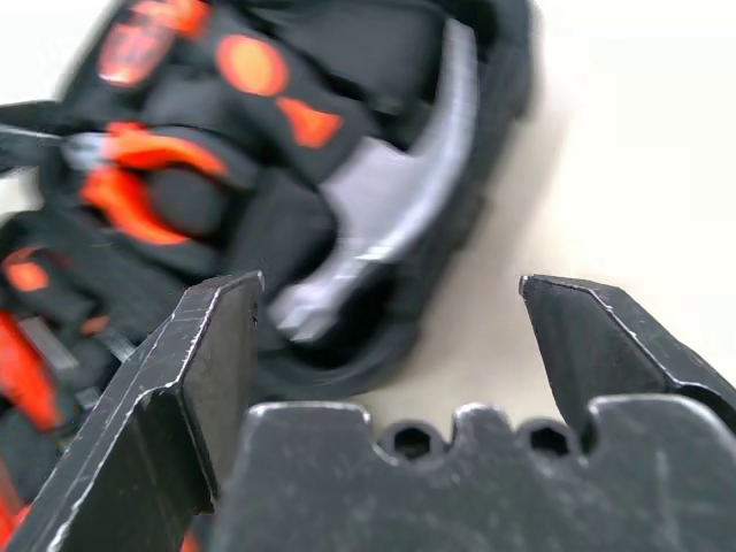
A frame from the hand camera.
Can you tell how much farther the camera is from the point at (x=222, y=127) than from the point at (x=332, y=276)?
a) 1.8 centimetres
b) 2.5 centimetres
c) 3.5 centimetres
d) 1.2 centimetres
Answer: c)
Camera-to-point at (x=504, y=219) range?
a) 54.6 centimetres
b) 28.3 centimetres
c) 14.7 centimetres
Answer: c)
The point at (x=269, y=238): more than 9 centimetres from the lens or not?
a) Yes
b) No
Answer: a)
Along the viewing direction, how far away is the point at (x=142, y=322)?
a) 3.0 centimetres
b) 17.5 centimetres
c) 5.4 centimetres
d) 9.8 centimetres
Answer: b)
